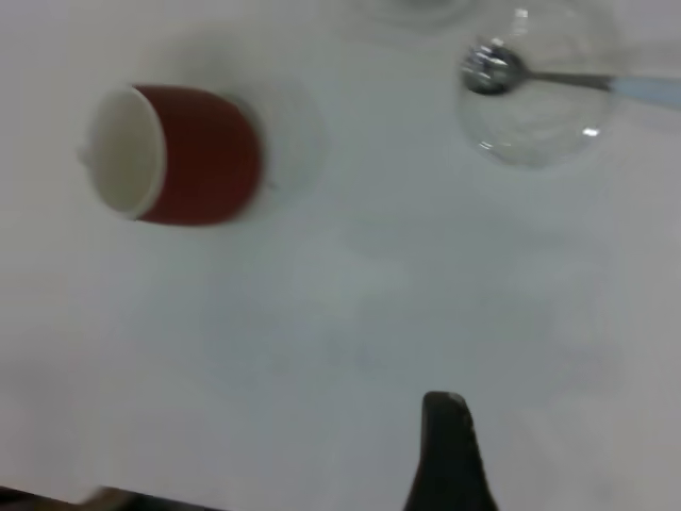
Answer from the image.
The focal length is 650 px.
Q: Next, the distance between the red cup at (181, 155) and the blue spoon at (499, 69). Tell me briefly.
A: Just about 19.0 cm.
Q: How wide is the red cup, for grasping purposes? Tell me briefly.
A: Probably around 11.7 cm.
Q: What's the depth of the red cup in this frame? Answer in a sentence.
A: I'd say 39.0 cm.
